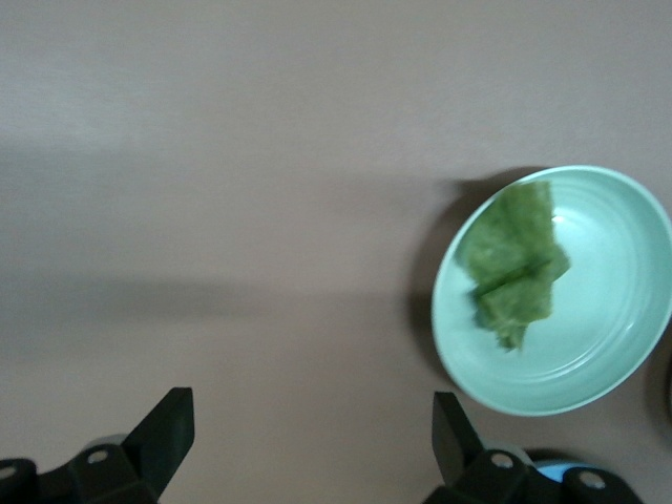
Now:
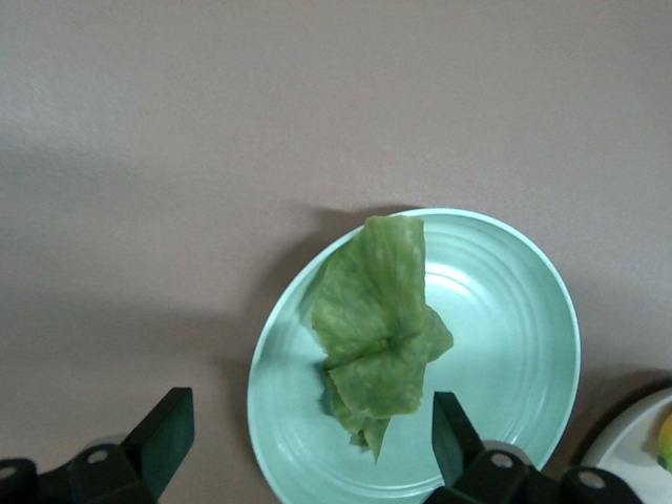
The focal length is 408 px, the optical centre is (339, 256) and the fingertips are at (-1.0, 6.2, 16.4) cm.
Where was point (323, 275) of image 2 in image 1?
[473, 229]
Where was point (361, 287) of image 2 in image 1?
[504, 233]
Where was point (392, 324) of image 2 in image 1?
[529, 256]
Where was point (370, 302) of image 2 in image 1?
[511, 244]
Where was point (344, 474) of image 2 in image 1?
[499, 368]
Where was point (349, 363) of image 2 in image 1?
[495, 289]
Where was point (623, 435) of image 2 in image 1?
out of view
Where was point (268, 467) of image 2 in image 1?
[453, 367]
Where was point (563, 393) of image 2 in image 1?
[665, 292]
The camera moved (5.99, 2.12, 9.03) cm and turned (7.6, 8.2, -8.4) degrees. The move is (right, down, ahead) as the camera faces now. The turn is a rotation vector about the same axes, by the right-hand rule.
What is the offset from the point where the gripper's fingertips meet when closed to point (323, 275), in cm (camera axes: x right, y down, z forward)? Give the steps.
Same point in image 1: (473, 229)
Lens distortion: small
Corrected for the turn = (473, 229) rotated by (-7.6, -8.2, 8.4) degrees = (410, 298)
Shift in x = 410 - 323 = 87 px
Pixels from centre = 410 - 339 = 71 px
Depth = (focal length * move right - pixels from centre * move ahead) / shift = (408 * 5.99 - 71 * 9.03) / 87 = (2443.92 - 641.13) / 87 = 1802.79 / 87 = 20.7 cm
Right of the camera = (x - centre x) * depth / focal length = (323 - 339) * 20.7 / 408 = -0.8 cm
Down from the camera = (y - centre y) * depth / focal length = (275 - 256) * 20.7 / 408 = 1.0 cm
From the fingertips = (right, down, depth) - fingertips = (-0.8, 1.0, 20.7) - (-1.0, 6.2, 16.4) = (0.2, -5.2, 4.3) cm
Between the fingers? no
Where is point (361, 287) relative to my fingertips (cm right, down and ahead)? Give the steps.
Same point in image 1: (504, 233)
Lens distortion: small
Corrected for the turn = (504, 233) rotated by (-7.6, -8.2, 8.4) degrees = (438, 306)
Shift in x = 438 - 361 = 77 px
Pixels from centre = 438 - 339 = 99 px
Depth = (focal length * move right - pixels from centre * move ahead) / shift = (408 * 5.99 - 99 * 9.03) / 77 = (2443.92 - 893.97) / 77 = 1549.95 / 77 = 20.1 cm
Right of the camera = (x - centre x) * depth / focal length = (361 - 339) * 20.1 / 408 = 1.1 cm
Down from the camera = (y - centre y) * depth / focal length = (287 - 256) * 20.1 / 408 = 1.5 cm
From the fingertips = (right, down, depth) - fingertips = (1.1, 1.5, 20.1) - (-1.0, 6.2, 16.4) = (2.1, -4.7, 3.7) cm
Between the fingers? no
